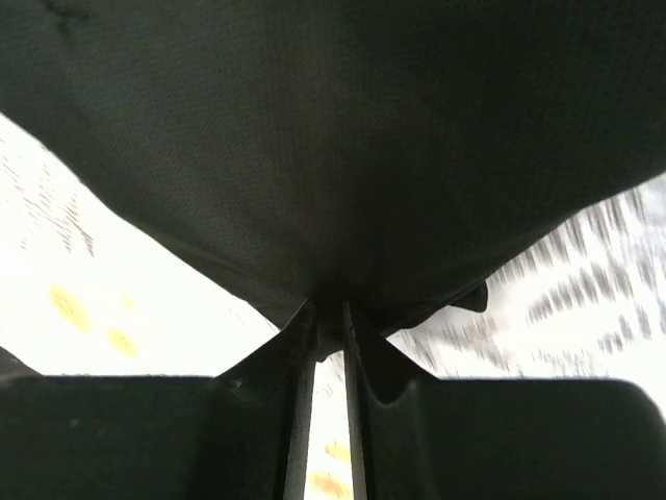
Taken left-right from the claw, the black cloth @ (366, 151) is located 11 mm to the right.
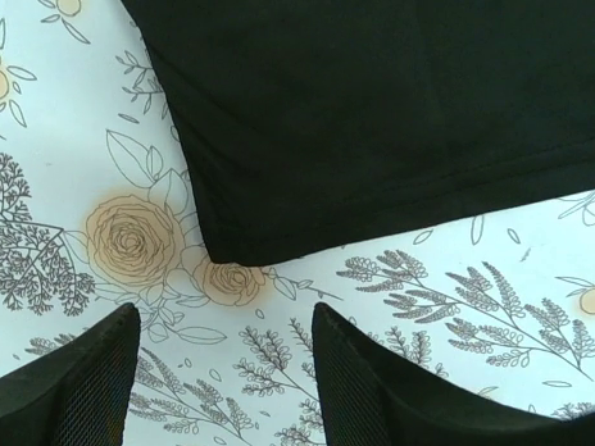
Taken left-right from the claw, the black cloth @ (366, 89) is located 47 mm to the right.
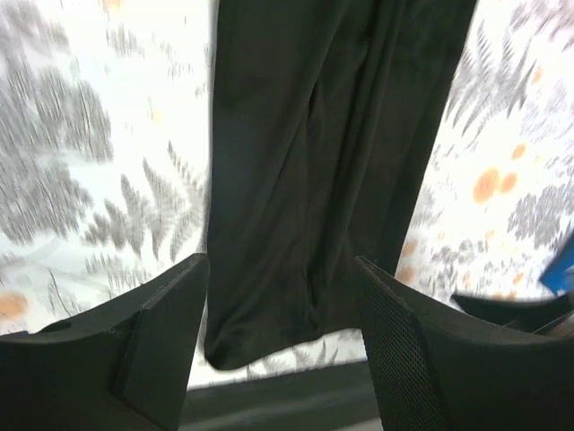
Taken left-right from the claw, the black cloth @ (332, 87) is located 39 mm to the right.
